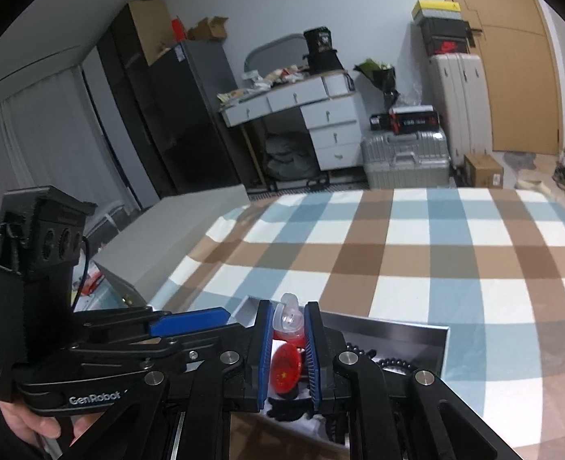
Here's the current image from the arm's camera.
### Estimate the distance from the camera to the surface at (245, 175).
6.7 feet

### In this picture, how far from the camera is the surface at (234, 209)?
1.9 feet

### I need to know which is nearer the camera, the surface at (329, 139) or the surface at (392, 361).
the surface at (392, 361)

